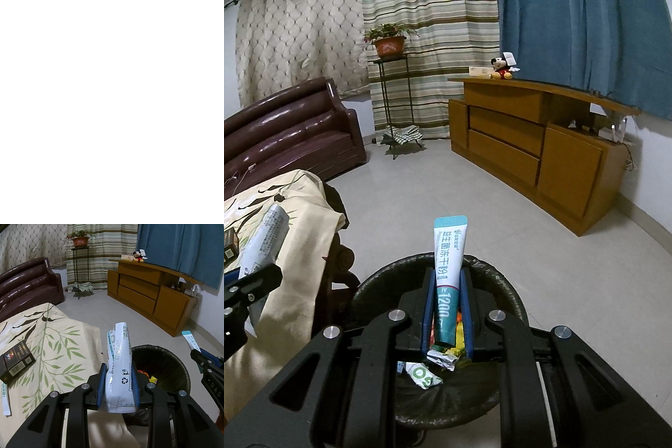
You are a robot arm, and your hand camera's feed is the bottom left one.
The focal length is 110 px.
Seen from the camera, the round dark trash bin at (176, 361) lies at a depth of 283mm.
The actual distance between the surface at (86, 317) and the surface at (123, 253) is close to 1447mm.
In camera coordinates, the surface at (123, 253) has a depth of 1553mm.
